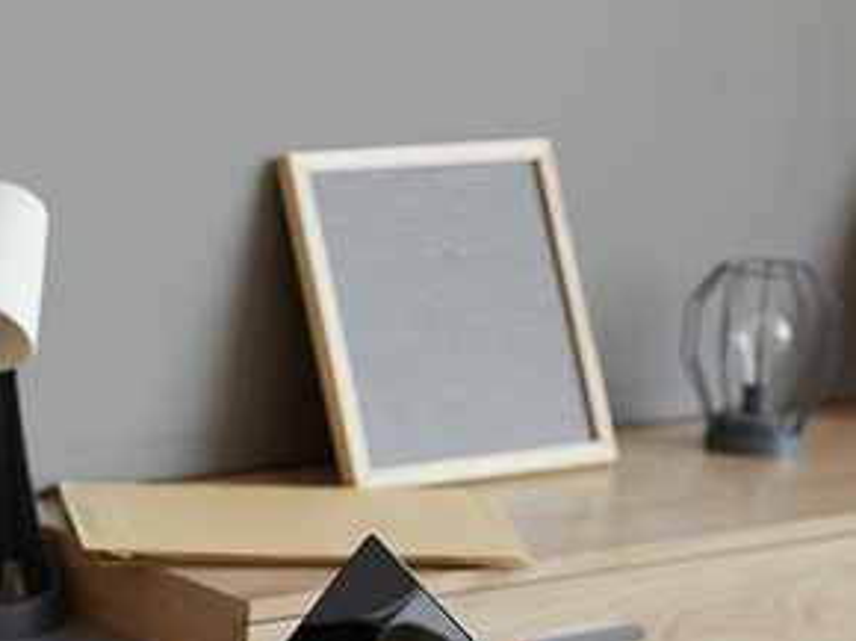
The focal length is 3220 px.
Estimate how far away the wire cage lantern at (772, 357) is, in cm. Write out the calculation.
Edges: (762, 257), (763, 457)
Real size ≈ 22.6 cm
Size in pixels = sqrt((763 - 762)^2 + (457 - 257)^2) = 200 px
Distance = focal length * real size / size in pixels = 3220 * 22.6 / 200 = 363.9 cm
